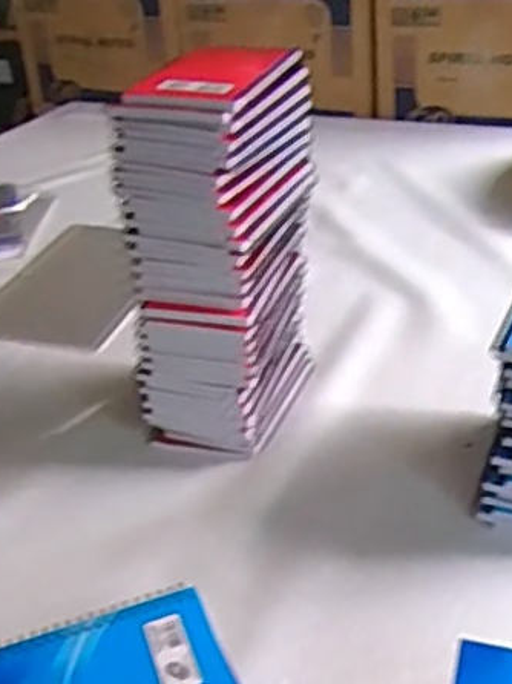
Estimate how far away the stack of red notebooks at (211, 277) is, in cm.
66.3
